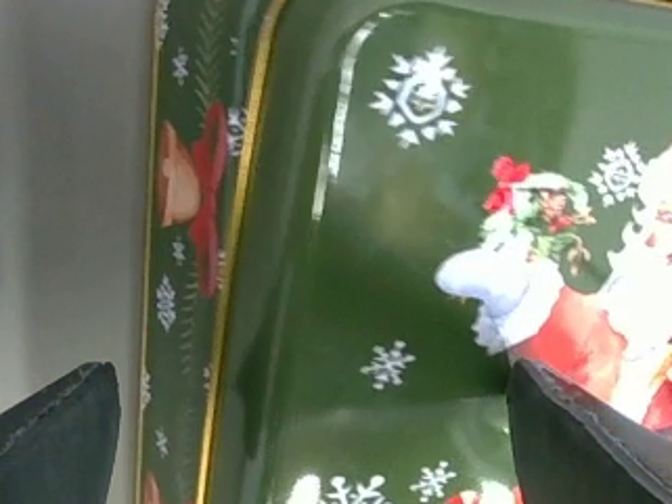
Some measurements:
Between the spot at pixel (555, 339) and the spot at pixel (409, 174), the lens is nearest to the spot at pixel (409, 174).
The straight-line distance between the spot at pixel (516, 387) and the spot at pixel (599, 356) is 2.6 centimetres.
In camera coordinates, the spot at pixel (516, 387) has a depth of 14.7 centimetres.
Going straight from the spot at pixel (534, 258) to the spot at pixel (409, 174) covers 3.3 centimetres.
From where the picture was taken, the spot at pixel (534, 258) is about 14.5 centimetres away.
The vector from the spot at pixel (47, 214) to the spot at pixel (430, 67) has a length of 8.8 centimetres.
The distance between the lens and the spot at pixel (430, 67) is 12.1 centimetres.
